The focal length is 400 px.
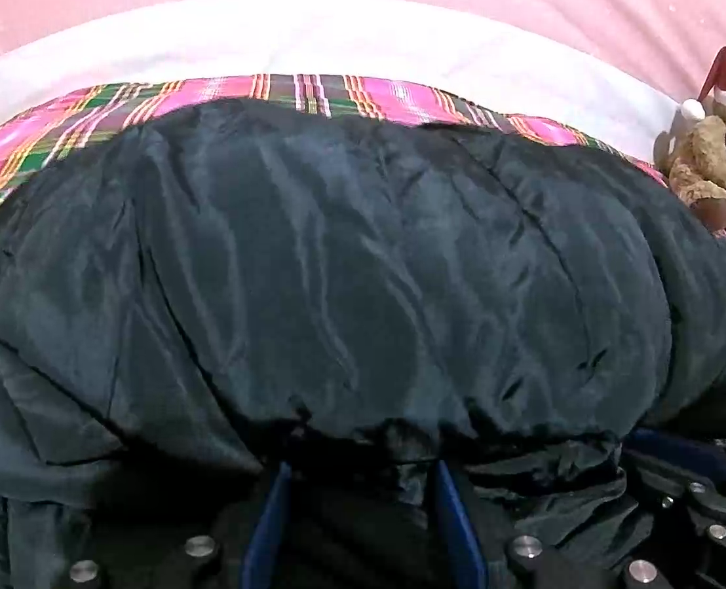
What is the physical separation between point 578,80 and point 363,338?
78.5 cm

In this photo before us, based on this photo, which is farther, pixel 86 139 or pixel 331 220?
pixel 86 139

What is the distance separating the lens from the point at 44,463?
0.082m

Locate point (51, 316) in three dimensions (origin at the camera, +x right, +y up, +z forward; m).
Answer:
(-0.088, -0.002, 0.089)

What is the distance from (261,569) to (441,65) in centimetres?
71.6

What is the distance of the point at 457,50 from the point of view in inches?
22.94

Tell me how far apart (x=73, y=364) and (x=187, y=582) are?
0.066 m

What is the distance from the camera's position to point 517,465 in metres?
0.112

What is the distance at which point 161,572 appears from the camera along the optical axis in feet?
0.187

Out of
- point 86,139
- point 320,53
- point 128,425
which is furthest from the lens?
point 320,53

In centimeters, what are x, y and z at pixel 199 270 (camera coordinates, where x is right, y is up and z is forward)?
(-4.5, 0.8, 10.6)

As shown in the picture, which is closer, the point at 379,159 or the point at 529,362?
the point at 529,362

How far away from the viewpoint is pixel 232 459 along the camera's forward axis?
9.6 centimetres

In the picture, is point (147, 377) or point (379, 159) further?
point (379, 159)

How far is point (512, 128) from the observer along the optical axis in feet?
1.931

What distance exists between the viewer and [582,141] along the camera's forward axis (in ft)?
1.997

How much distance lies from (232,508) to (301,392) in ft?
0.115

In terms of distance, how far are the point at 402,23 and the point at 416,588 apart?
70.2 cm

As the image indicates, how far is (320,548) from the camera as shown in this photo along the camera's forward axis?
0.091 metres

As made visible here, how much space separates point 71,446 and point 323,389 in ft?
0.248

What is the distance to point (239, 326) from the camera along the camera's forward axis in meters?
0.104

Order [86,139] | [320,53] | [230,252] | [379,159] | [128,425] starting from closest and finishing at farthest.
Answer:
1. [128,425]
2. [230,252]
3. [379,159]
4. [86,139]
5. [320,53]

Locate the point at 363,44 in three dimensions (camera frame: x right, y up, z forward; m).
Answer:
(0.002, 0.412, 0.567)
